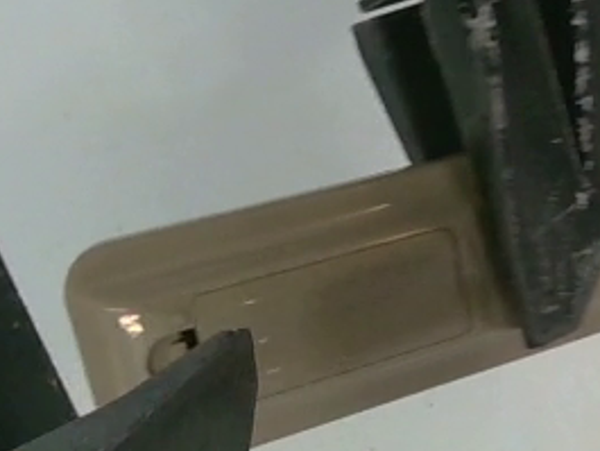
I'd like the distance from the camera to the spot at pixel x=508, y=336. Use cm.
18.6 cm

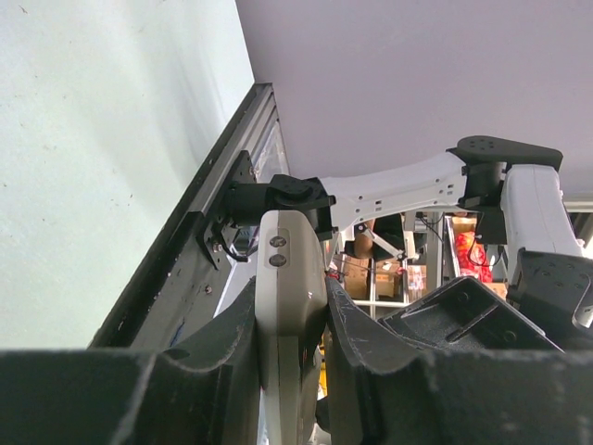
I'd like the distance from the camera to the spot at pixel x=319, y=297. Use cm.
10.8 cm

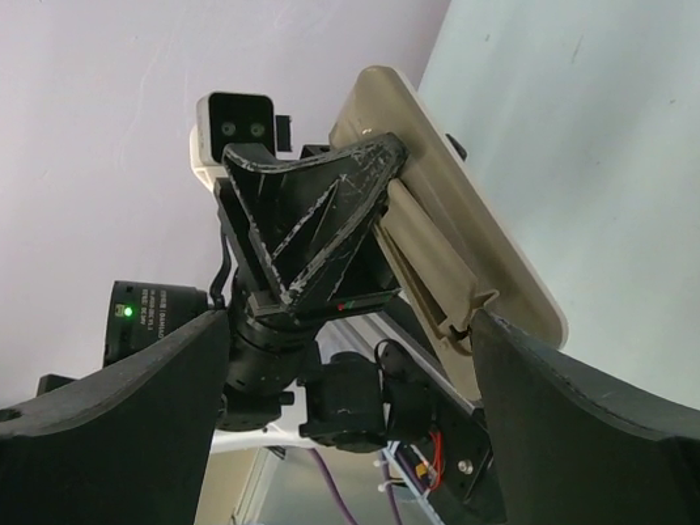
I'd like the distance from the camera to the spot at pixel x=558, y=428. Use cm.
8.8 cm

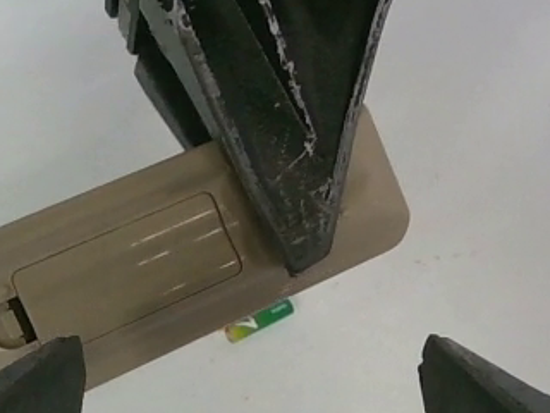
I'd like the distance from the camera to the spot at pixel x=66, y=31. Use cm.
41.1 cm

